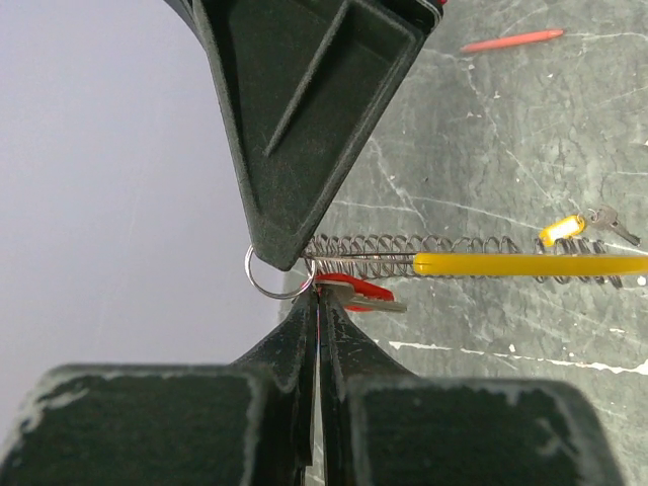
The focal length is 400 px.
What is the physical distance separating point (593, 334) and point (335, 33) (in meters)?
0.41

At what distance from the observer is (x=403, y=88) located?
0.67 m

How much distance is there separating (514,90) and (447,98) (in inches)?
4.15

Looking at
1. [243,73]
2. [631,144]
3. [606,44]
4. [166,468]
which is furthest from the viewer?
[606,44]

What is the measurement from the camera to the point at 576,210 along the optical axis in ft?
1.41

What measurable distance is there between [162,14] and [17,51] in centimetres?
23.7

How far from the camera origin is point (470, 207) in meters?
0.53

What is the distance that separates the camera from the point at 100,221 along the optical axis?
596mm

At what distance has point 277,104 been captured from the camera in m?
0.12

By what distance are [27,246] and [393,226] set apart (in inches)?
20.44

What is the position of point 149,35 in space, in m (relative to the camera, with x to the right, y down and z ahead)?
(-0.292, -0.352, 0.659)

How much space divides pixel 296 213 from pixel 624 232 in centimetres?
40.8

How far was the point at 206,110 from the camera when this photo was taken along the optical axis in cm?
72.3

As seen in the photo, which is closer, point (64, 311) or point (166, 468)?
point (166, 468)

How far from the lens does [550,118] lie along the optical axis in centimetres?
47.1

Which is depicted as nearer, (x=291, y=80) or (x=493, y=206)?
(x=291, y=80)

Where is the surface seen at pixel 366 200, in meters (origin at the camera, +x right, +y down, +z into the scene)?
(0.073, -0.076, 0.677)

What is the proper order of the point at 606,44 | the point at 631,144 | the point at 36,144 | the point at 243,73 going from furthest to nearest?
the point at 36,144
the point at 606,44
the point at 631,144
the point at 243,73

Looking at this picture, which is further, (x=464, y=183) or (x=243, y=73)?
(x=464, y=183)

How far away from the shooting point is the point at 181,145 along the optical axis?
689 mm

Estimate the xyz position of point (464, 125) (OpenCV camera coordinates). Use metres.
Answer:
(0.201, -0.172, 0.562)

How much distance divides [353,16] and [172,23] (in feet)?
2.34

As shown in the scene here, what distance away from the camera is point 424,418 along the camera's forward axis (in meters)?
0.03
